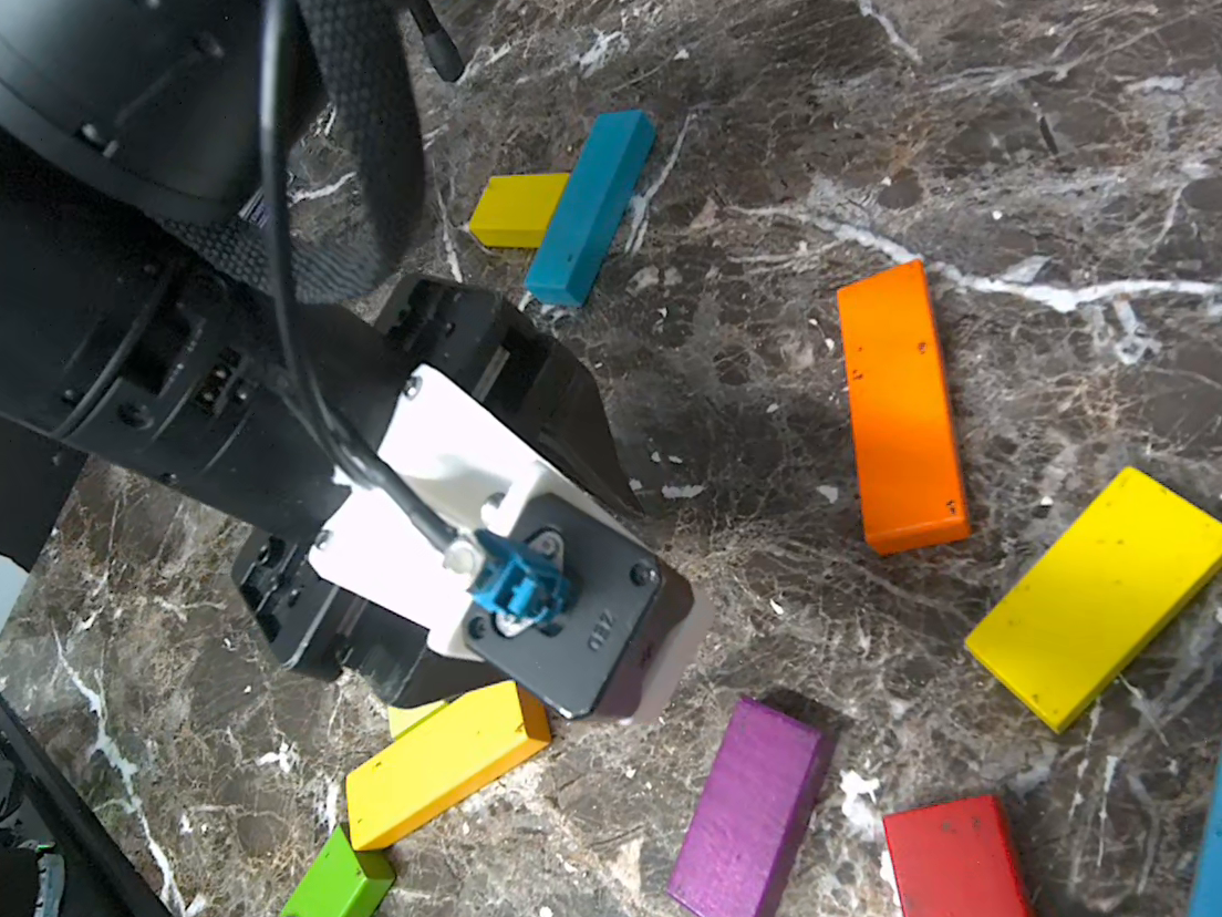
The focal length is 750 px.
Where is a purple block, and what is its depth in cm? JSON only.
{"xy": [749, 814], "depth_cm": 21.5}
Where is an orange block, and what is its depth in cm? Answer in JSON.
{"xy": [912, 496], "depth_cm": 22.1}
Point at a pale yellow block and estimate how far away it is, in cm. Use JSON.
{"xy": [1140, 552], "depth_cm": 18.6}
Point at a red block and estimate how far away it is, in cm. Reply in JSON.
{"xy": [956, 865], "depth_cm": 18.4}
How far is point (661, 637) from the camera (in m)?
0.145
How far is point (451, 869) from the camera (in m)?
0.280
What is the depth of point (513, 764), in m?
0.276
